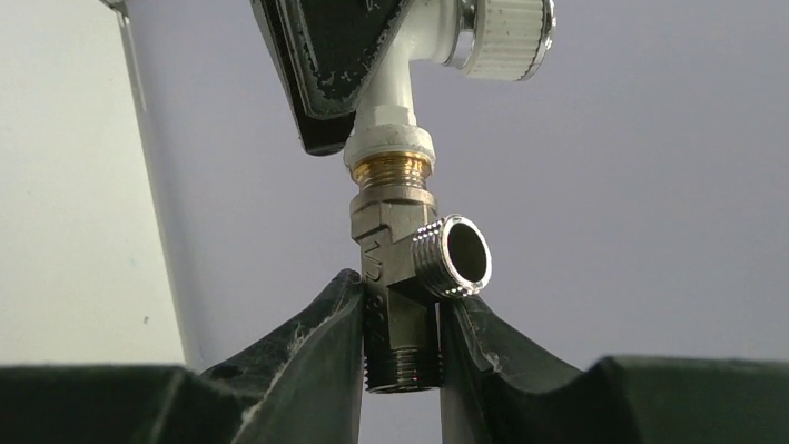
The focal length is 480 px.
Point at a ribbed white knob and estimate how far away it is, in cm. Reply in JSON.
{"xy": [513, 25], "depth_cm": 15.5}
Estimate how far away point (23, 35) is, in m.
0.592
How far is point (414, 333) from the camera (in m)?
0.120
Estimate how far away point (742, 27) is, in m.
0.685
